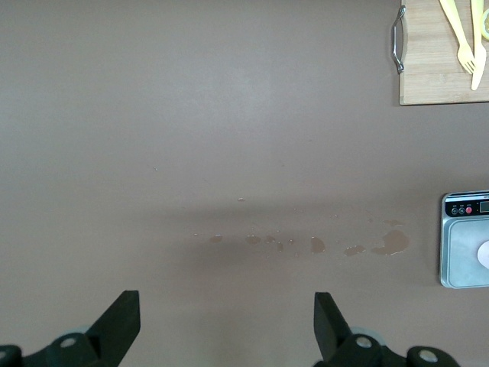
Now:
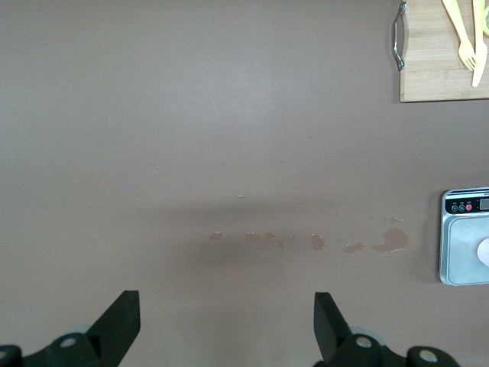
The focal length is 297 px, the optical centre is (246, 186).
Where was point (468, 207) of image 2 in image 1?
[468, 210]
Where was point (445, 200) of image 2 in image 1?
[445, 203]
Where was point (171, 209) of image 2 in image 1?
[171, 211]
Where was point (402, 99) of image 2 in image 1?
[401, 102]
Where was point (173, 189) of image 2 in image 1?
[174, 192]
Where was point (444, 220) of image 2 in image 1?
[444, 223]
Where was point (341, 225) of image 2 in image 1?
[341, 228]
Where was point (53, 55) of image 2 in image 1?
[54, 59]
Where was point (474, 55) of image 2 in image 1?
[473, 58]
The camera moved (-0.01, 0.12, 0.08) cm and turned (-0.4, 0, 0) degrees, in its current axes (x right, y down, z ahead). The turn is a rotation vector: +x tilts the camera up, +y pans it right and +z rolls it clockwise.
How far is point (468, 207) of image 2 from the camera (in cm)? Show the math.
Match in image 1: (468, 210)
Lens distortion: small
Without the rotation = (468, 210) rotated by (0.4, 0, 0) degrees = (468, 208)
Disparity in y = 208 - 207 = 1 px, too small to triangulate
Depth by eye ≈ 58.8 cm
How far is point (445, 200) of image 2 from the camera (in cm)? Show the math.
Match in image 1: (445, 203)
Lens distortion: small
Without the rotation = (445, 203) rotated by (0.4, 0, 0) degrees = (445, 201)
Disparity in y = 201 - 200 = 1 px, too small to triangulate
Depth by eye ≈ 58.6 cm
